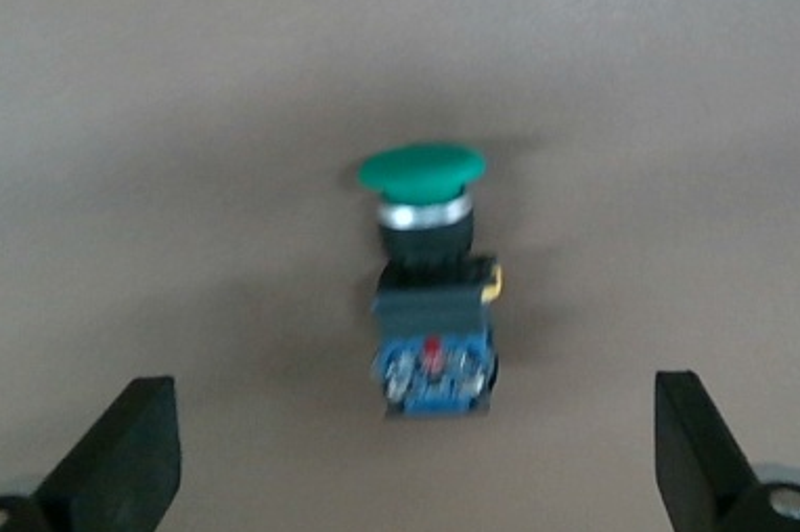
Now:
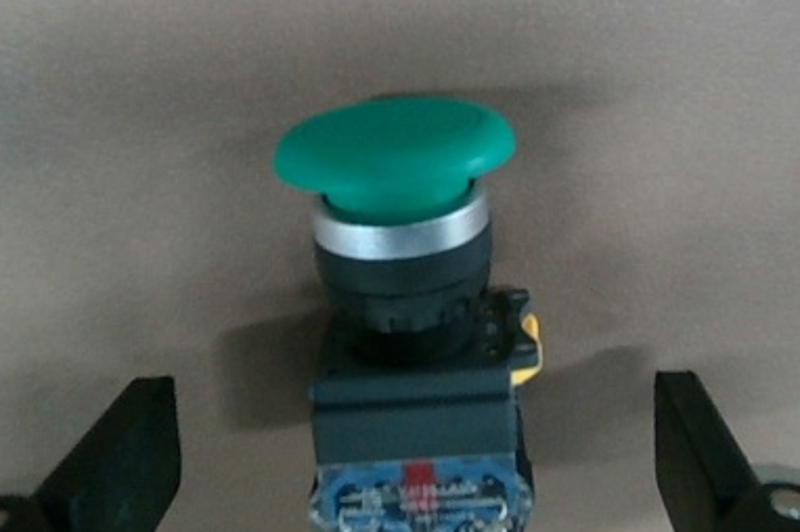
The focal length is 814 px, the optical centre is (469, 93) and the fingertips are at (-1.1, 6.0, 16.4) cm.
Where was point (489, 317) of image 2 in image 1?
[472, 265]
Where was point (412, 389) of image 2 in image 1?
[429, 297]
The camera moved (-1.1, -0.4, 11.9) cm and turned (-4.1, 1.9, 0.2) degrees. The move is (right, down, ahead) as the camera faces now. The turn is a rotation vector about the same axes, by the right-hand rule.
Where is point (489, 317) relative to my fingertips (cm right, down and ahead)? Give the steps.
Match in image 1: (472, 265)
Lens distortion: small
Corrected for the turn = (472, 265) rotated by (4.1, -1.9, -0.2) degrees = (446, 205)
Disparity in y = 205 - 317 = -112 px
Pixels from centre = 205 - 93 = 112 px
Depth = (focal length × move down - pixels from centre × move ahead) / disparity = (814 × (-0.4) - 112 × 11.9) / (-112) = (-325.6 - 1332.8) / (-112) = -1658.4 / (-112) = 14.8 cm
Right of the camera = (x - centre x) × depth / focal length = (489 - 469) × 14.8 / 814 = 0.4 cm
Down from the camera = (y - centre y) × depth / focal length = (317 - 93) × 14.8 / 814 = 4.1 cm
Offset = (right, down, depth) - fingertips = (0.4, 4.1, 14.8) - (-1.1, 6.0, 16.4) = (1.5, -1.9, -1.6) cm
Between the fingers? no
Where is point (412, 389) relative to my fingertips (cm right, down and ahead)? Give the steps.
Match in image 1: (429, 297)
Lens distortion: small
Corrected for the turn = (429, 297) rotated by (4.1, -1.9, -0.2) degrees = (403, 237)
Disparity in y = 237 - 389 = -152 px
Pixels from centre = 237 - 93 = 144 px
Depth = (focal length × move down - pixels from centre × move ahead) / disparity = (814 × (-0.4) - 144 × 11.9) / (-152) = (-325.6 - 1713.6) / (-152) = -2039.2 / (-152) = 13.4 cm
Right of the camera = (x - centre x) × depth / focal length = (412 - 469) × 13.4 / 814 = -0.9 cm
Down from the camera = (y - centre y) × depth / focal length = (389 - 93) × 13.4 / 814 = 4.9 cm
Offset = (right, down, depth) - fingertips = (-0.9, 4.9, 13.4) - (-1.1, 6.0, 16.4) = (0.2, -1.1, -3.0) cm
Between the fingers? maybe
